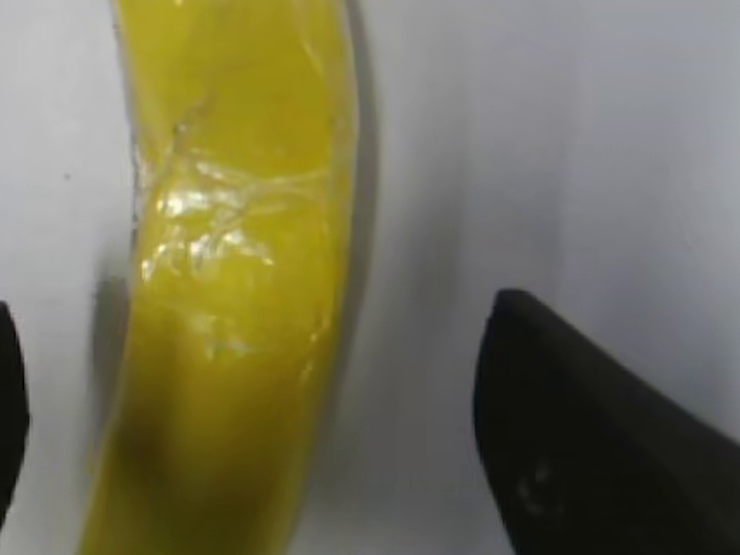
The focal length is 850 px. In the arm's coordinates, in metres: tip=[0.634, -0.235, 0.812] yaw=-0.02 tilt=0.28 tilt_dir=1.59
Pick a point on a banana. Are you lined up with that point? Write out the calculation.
Banana: at (234, 240)
Where the gripper would land: (255, 370)
Gap right in the picture ≈ -0.002 m
Gap up in the picture ≈ 0.020 m
Picture right, in the arm's axes = (cos(yaw), sin(yaw)) = (cos(-0.02), sin(-0.02)) = (1.000, -0.020)
Picture up, in the arm's axes = (-sin(yaw), cos(yaw)) = (0.020, 1.000)
Move = gap right * picture right + gap up * picture up = -0.002 * (1.000, -0.020) + 0.020 * (0.020, 1.000) = (-0.002, 0.020) m
Target = tip + move = (0.634, -0.235) + (-0.002, 0.020) = (0.632, -0.215) m
Length of the move = sqrt((-0.002)^2 + 0.020^2) = 0.02010 m
Lined up (within 0.02 m)? 0.02010 >= 0.02, so no
